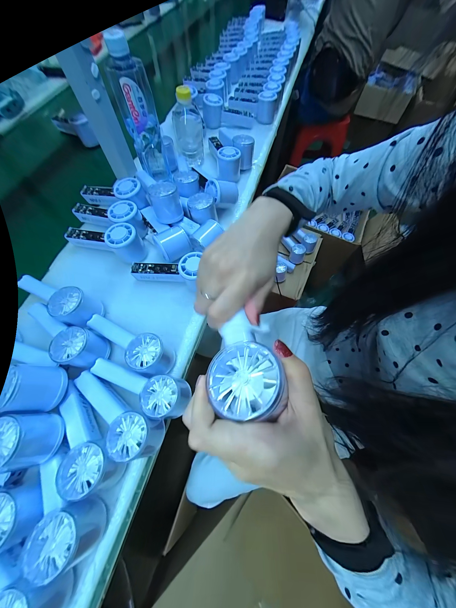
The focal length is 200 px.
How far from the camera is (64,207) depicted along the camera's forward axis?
2.341 feet

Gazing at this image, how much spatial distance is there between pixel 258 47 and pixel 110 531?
4.397ft

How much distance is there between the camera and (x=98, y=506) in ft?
0.85

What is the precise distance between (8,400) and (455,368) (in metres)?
0.45

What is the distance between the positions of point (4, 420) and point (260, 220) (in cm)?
36.4

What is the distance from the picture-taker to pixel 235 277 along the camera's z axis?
18.0 centimetres

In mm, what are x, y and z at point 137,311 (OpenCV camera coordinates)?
(-171, 15, 386)

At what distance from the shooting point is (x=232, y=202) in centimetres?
47.2

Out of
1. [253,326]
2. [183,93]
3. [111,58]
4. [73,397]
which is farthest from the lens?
[183,93]

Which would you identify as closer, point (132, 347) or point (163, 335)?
point (132, 347)

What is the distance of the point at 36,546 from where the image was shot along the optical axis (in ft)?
0.70

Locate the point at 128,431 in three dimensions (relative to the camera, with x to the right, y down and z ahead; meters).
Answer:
(-0.127, 0.165, 0.258)

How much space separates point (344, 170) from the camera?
0.28 meters

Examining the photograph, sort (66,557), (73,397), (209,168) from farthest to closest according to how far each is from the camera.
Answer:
(209,168) → (73,397) → (66,557)

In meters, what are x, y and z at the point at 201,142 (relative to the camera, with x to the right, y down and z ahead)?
(-0.065, -0.402, 0.517)

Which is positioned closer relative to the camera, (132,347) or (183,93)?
(132,347)

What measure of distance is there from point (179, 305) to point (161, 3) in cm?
164.9

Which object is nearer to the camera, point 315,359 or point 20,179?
point 315,359

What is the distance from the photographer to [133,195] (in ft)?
1.40

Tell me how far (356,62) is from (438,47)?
123.1 cm

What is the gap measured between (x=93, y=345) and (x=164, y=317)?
116 mm

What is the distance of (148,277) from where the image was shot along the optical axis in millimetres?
389

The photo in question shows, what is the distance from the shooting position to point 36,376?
27.0cm
